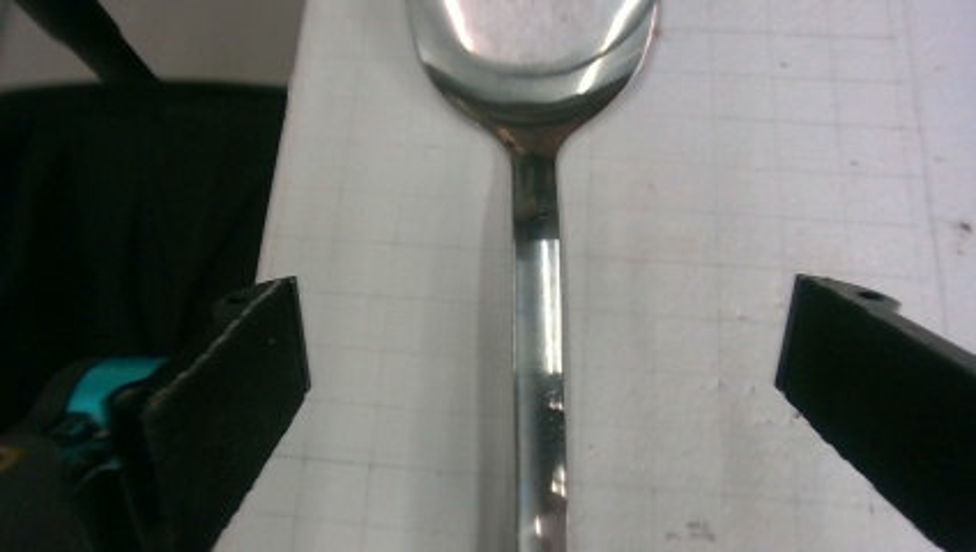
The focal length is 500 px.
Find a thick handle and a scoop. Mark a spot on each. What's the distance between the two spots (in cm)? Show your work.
Thick handle: at (539, 396), depth ~ 17.4 cm
Scoop: at (530, 63), depth ~ 20.4 cm
Gap in the image plane ~ 12.9 cm
Depth gap = 20.4 - 17.4 = 3.0 cm
Total distance = sqrt(gap in the image plane**2 + depth gap**2) = sqrt(12.9**2 + 3.0**2) = 13.2 cm
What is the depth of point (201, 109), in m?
0.364
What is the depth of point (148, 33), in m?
0.935
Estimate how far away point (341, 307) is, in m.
0.187
